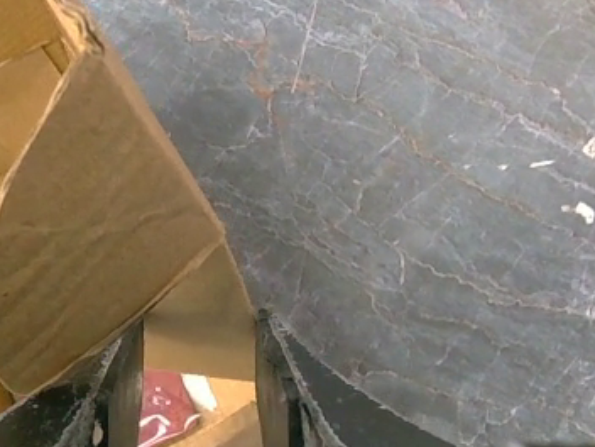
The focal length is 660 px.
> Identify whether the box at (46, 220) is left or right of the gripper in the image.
left
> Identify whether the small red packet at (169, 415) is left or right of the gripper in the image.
left
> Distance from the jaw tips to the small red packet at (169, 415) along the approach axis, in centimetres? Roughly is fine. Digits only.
3
